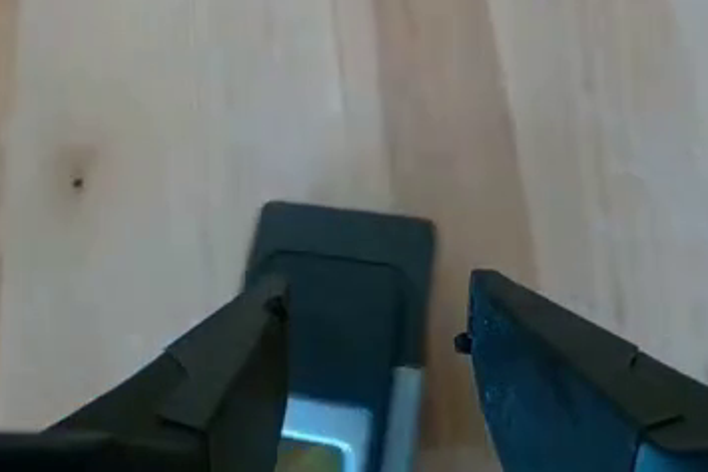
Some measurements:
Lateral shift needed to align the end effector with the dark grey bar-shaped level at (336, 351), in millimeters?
left: 9 mm
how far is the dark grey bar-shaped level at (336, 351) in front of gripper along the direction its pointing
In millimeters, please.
around 15 mm
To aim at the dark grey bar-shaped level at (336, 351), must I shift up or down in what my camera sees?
down
